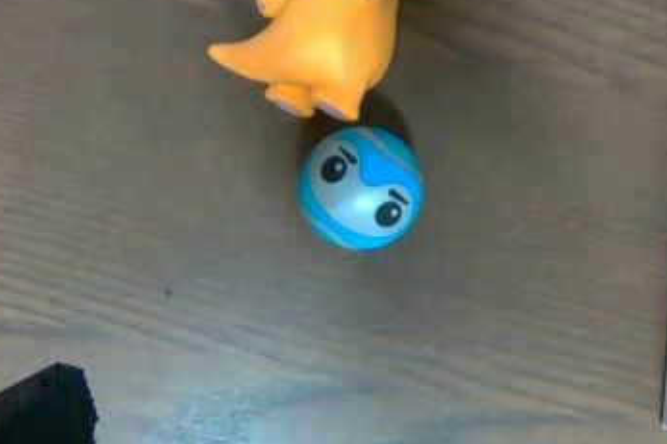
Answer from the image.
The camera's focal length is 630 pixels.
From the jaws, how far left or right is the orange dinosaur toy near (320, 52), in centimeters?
2.6 centimeters to the left
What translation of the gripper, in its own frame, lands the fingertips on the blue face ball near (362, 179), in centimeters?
0.6 centimeters to the left, 4.7 centimeters down, 17.3 centimeters forward
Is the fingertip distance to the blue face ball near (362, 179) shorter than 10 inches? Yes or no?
Yes
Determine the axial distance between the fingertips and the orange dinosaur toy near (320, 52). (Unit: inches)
Approx. 8.2 inches
